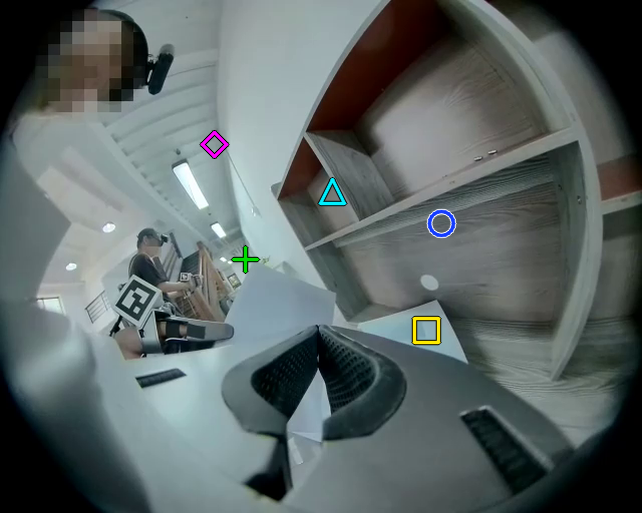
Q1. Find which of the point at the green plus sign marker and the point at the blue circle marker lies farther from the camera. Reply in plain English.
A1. Comparing the point at the blue circle marker and the point at the green plus sign marker, the more distant object is the point at the green plus sign marker.

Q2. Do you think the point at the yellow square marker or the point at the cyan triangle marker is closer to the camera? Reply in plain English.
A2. Of the point at the cyan triangle marker and the point at the yellow square marker, the one nearer the lens is the point at the yellow square marker.

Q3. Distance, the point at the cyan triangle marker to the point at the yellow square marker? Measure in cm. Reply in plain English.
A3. Measured point to point, the point at the cyan triangle marker and the point at the yellow square marker are 46.4 cm apart.

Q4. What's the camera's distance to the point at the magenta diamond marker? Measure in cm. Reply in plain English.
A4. The z-distance from the camera to the point at the magenta diamond marker is 148.2 cm.

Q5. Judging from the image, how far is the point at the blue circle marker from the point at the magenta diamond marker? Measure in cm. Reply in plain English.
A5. The distance of the point at the blue circle marker from the point at the magenta diamond marker is about 248.7 cm.

